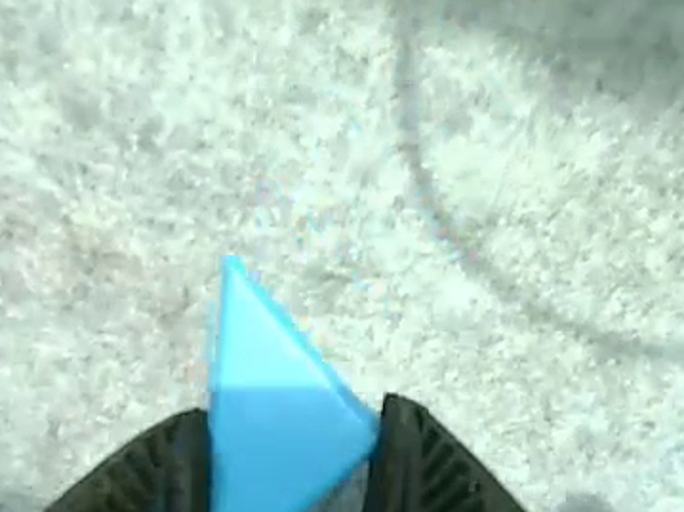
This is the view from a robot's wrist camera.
Query: How far off is the blue triangle near <265, 415> from whoever took this picture?
Result: It's roughly 121 mm from the lens.
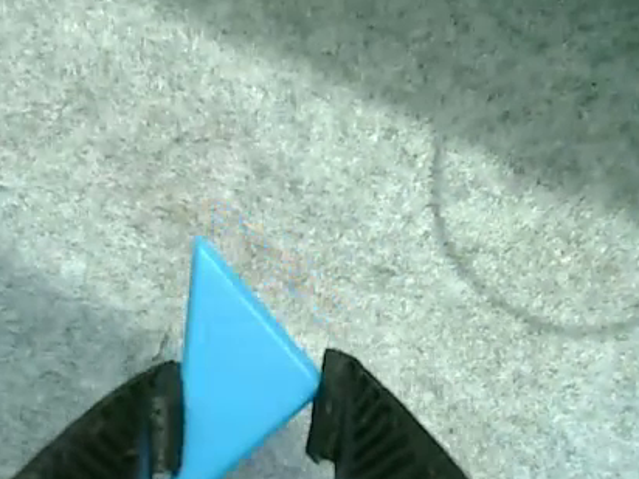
Query: How far off is the light blue triangle near <225, 326> from whoever took this picture?
Result: It's roughly 120 mm from the lens.
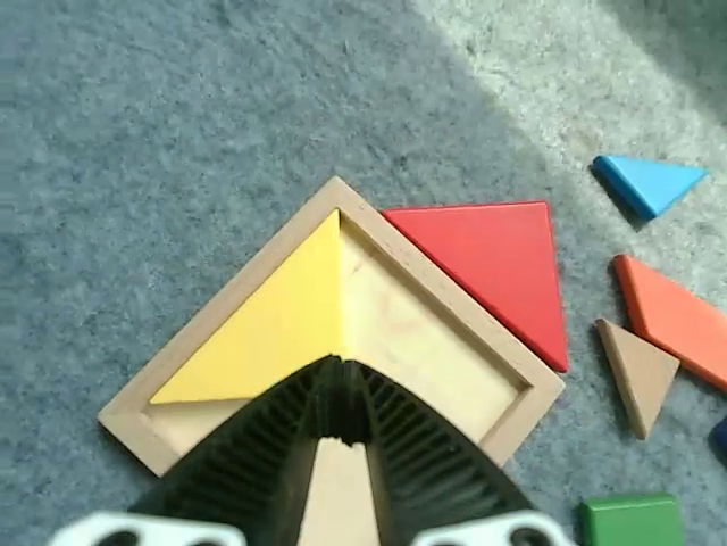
Query: How far off is the yellow triangle near <267, 334> from whoever took this picture?
Result: It's roughly 188 mm from the lens.
